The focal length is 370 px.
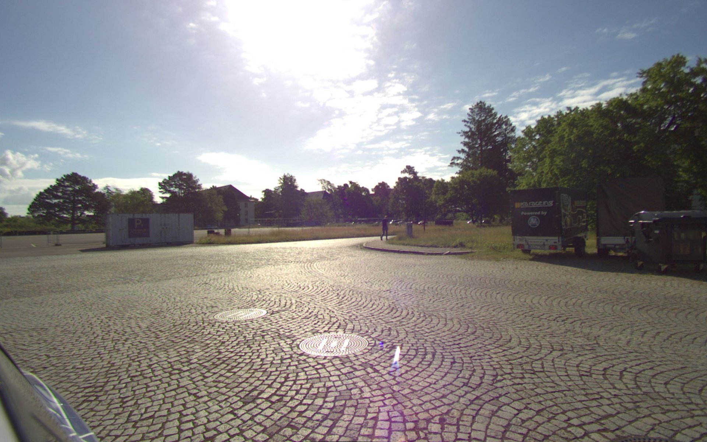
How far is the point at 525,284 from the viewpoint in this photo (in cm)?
744

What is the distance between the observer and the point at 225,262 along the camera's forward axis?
1315cm

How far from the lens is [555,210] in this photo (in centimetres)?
1194

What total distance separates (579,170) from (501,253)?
21.0 meters

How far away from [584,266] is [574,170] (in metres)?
20.8

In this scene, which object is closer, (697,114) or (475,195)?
(697,114)

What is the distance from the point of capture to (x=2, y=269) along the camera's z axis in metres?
13.4

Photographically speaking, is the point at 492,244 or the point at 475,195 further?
the point at 475,195

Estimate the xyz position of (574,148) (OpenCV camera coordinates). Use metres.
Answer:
(19.34, -5.92, 31.42)

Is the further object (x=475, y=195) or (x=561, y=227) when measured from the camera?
(x=475, y=195)

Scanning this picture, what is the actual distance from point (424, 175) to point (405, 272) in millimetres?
24848

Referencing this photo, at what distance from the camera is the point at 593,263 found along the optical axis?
987 centimetres

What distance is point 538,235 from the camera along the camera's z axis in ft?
40.4

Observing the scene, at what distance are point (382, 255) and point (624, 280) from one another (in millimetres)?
8319

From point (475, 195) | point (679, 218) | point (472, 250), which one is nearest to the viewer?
point (679, 218)

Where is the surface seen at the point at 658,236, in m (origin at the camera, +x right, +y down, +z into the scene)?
(7.21, 0.38, 8.52)

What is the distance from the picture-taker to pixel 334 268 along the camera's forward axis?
35.1 feet

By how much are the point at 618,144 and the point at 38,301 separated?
31.6 metres

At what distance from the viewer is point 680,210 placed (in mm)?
8340

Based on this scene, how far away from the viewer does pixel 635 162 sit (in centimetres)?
2558

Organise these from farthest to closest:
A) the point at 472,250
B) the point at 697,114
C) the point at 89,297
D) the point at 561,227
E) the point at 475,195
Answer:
1. the point at 475,195
2. the point at 697,114
3. the point at 472,250
4. the point at 561,227
5. the point at 89,297

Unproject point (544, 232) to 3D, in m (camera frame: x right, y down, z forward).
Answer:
(6.50, 0.41, 12.18)

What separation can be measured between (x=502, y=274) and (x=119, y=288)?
28.6ft
